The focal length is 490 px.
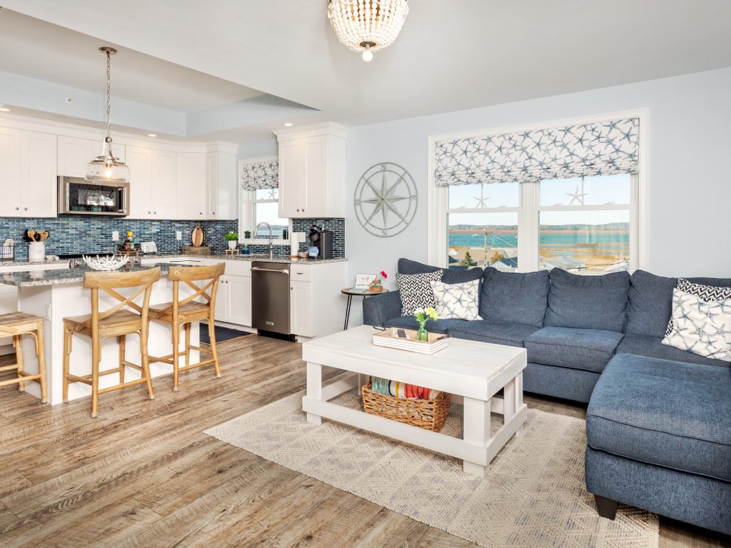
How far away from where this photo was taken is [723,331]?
127 inches

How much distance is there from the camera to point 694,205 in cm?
398

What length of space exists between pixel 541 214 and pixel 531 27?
78.1 inches

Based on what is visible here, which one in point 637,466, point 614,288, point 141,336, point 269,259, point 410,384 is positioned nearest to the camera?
point 637,466

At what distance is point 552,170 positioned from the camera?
4.44m

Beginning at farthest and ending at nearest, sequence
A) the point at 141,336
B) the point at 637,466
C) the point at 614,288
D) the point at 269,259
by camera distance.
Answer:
the point at 269,259 → the point at 614,288 → the point at 141,336 → the point at 637,466

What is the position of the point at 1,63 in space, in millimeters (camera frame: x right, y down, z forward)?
(-3185, -1842, 4050)

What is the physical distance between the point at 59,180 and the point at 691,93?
5.90m

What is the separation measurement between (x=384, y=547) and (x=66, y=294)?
8.90 feet

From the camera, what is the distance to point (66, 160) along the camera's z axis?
17.1 feet

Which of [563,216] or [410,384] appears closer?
[410,384]

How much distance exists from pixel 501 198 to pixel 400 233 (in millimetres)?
1064

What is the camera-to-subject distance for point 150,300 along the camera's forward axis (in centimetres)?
385

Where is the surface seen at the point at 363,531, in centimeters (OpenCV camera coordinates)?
(-1, 105, 202)

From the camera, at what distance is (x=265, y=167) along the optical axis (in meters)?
6.36

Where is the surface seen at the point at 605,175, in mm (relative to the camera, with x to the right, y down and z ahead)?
(1990, -825, 4318)

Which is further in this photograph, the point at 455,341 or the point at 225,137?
the point at 225,137

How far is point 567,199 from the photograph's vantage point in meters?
4.52

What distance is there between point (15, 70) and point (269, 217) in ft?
10.4

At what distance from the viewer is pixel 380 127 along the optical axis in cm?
538

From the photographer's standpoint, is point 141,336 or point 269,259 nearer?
point 141,336

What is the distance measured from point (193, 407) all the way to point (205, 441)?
22.8 inches

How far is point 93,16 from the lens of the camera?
2.66 meters
